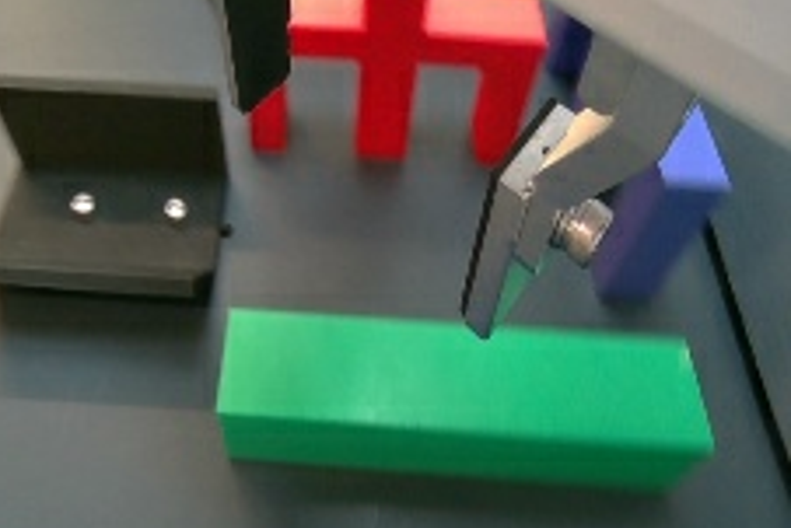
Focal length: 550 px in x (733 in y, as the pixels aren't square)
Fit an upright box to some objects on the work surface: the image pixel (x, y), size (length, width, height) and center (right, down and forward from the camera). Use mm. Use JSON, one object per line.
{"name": "green rectangular block", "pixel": [302, 389], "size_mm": [197, 40, 37], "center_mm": [26, 50, 243]}

